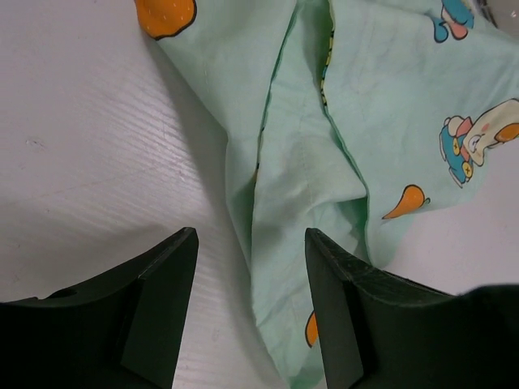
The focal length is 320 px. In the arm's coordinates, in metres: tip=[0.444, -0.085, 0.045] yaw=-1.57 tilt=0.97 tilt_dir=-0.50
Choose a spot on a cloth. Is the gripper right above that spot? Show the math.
Cloth: at (362, 111)
Spot straight below the gripper: (218, 224)
Gap right in the picture ≈ 0.091 m
Gap up in the picture ≈ 0.068 m
Picture right, in the arm's axes = (cos(yaw), sin(yaw)) = (cos(-1.57), sin(-1.57)) = (0.001, -1.000)
Picture up, in the arm's axes = (-sin(yaw), cos(yaw)) = (1.000, 0.001)
Move = gap right × picture right + gap up × picture up = 0.091 × (0.001, -1.000) + 0.068 × (1.000, 0.001) = (0.068, -0.091) m
Goal = tip + move = (0.444, -0.085) + (0.068, -0.091) = (0.512, -0.176) m
Length of the move = √(0.068² + (-0.091)²) = 0.114 m
Lined up (within 0.02 m)? 0.114 ≥ 0.02, so no
